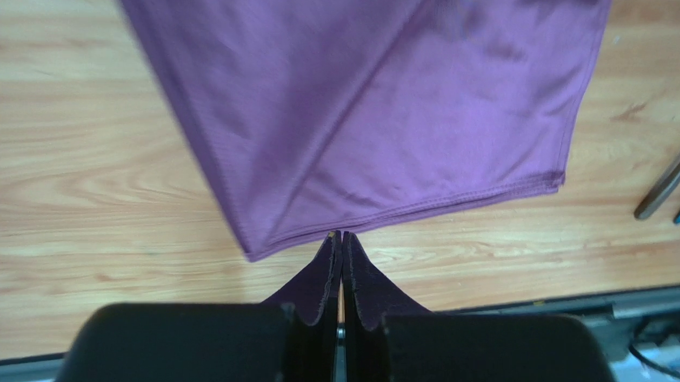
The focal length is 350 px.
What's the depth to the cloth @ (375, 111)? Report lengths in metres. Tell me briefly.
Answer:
The cloth @ (375, 111) lies at roughly 0.211 metres from the camera.
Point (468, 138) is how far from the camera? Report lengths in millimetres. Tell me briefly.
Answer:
From the lens, point (468, 138) is about 231 millimetres away.
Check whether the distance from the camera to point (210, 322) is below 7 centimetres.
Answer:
yes
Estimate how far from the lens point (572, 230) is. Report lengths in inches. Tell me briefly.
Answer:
Looking through the camera, point (572, 230) is about 11.8 inches away.
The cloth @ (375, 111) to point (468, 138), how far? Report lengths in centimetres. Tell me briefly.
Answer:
The Euclidean distance from the cloth @ (375, 111) to point (468, 138) measures 6.8 centimetres.
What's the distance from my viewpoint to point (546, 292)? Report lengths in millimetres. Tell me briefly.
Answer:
The camera is separated from point (546, 292) by 352 millimetres.
